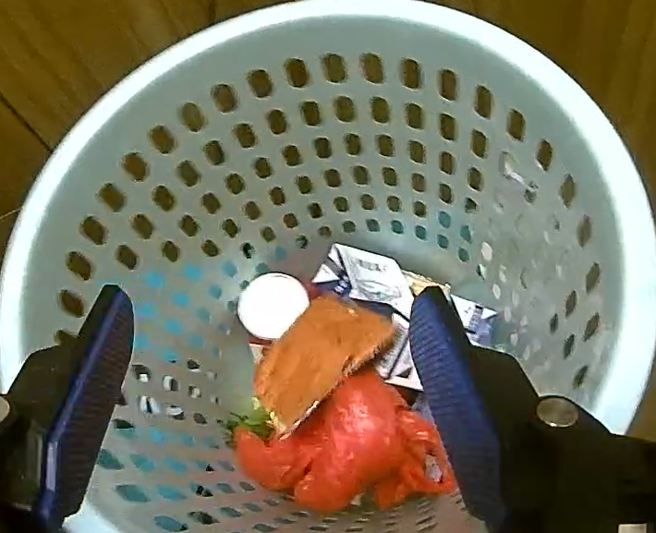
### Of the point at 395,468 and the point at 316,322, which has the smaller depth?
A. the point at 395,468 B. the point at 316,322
A

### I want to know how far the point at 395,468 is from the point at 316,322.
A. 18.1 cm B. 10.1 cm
B

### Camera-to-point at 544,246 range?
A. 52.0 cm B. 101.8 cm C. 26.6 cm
C

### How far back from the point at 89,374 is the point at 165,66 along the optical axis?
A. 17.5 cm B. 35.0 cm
A

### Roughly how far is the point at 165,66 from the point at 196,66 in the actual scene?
1.6 cm

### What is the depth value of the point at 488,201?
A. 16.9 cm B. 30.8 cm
B

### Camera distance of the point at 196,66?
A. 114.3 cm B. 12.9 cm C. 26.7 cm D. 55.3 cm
C

